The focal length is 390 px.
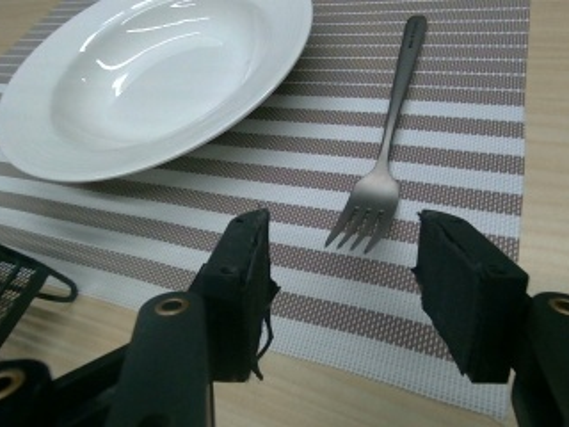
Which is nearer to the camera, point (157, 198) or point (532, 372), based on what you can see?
point (532, 372)

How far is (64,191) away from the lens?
0.827 feet

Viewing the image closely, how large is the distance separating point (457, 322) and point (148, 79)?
0.274 metres

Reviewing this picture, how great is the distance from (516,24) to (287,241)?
196mm

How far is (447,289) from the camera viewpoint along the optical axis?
3.13 inches

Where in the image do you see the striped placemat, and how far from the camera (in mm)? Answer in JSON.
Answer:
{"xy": [457, 134], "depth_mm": 194}

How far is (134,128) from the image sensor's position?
255 mm

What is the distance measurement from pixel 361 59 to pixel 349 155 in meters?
0.081

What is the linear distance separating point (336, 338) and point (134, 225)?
130 millimetres

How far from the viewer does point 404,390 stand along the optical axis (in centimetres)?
13.9

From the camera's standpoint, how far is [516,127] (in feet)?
0.612

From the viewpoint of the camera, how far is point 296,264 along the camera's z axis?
0.589 feet

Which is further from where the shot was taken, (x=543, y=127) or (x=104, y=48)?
(x=104, y=48)

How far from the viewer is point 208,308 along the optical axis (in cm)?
7.1

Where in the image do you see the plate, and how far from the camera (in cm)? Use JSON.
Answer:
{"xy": [148, 80], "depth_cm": 28.3}

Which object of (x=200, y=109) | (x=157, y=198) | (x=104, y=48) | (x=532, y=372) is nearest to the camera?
(x=532, y=372)

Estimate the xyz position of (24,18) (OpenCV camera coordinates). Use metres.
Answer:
(-0.275, -0.207, 0.426)

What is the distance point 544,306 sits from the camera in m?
0.064

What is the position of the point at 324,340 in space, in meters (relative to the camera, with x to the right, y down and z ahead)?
(0.017, 0.052, 0.157)
